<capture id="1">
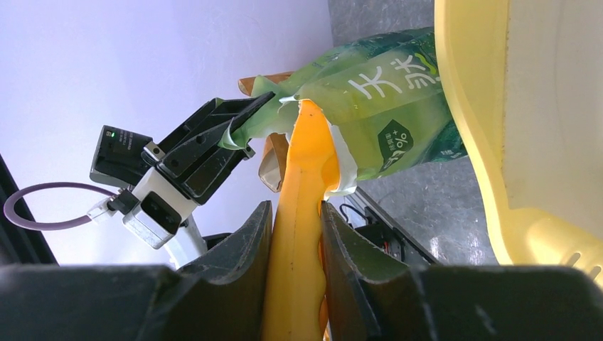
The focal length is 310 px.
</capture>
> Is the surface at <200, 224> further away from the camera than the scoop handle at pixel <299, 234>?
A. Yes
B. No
A. Yes
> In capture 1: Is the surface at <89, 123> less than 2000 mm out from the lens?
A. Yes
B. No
A. Yes
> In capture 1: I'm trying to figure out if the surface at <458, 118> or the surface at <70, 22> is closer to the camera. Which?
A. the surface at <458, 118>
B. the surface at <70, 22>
A. the surface at <458, 118>
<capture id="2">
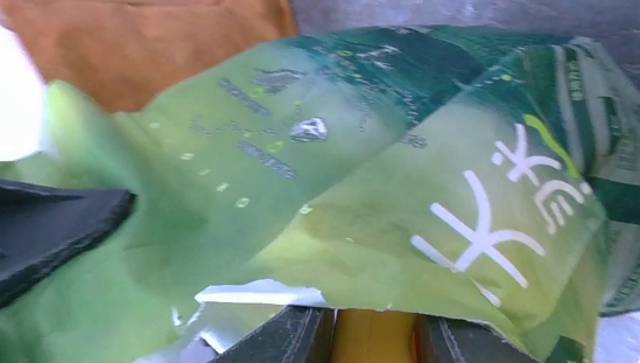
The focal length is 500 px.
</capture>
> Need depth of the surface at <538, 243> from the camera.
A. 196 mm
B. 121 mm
B. 121 mm
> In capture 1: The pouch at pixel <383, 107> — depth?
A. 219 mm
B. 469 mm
A. 219 mm
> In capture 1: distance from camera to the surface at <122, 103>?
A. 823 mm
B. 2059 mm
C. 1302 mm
A. 823 mm
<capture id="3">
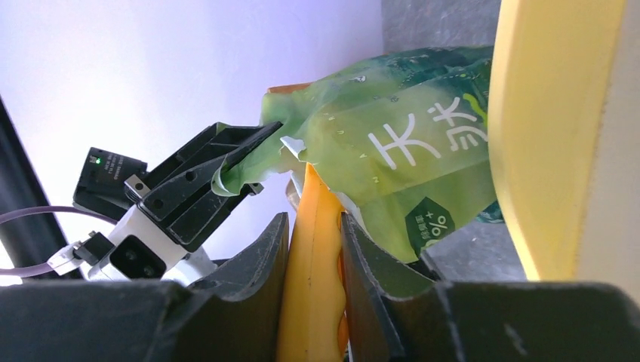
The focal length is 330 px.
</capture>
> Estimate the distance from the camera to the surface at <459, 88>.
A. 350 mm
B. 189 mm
B. 189 mm
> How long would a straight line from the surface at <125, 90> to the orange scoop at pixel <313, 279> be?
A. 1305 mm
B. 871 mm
B. 871 mm
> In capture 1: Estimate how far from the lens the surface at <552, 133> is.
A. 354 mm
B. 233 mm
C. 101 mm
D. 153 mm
B. 233 mm
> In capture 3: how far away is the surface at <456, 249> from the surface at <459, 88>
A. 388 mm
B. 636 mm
A. 388 mm
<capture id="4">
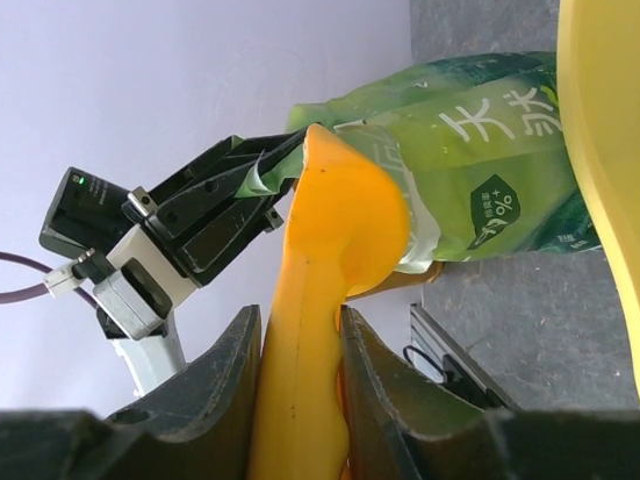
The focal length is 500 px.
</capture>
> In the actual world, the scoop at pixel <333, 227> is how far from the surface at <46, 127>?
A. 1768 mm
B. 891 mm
B. 891 mm
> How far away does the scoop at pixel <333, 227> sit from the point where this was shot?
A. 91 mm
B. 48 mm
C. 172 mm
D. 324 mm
C. 172 mm
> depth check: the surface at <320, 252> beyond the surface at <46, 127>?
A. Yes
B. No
B. No
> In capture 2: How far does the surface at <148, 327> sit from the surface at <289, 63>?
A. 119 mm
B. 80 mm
A. 119 mm
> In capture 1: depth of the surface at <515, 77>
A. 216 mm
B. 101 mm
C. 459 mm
A. 216 mm
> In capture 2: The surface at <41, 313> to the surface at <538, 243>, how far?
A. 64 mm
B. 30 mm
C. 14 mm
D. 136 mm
D. 136 mm
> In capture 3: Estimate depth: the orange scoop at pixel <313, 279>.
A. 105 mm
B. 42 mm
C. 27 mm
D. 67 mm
A. 105 mm
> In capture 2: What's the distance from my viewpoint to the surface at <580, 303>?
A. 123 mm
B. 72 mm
A. 123 mm
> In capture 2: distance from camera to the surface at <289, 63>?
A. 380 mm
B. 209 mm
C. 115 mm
B. 209 mm
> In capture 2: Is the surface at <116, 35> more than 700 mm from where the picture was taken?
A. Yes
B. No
B. No
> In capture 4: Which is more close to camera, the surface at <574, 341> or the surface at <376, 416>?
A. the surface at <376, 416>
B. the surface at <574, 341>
A. the surface at <376, 416>
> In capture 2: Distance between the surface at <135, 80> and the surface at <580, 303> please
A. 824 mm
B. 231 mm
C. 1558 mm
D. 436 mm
D. 436 mm
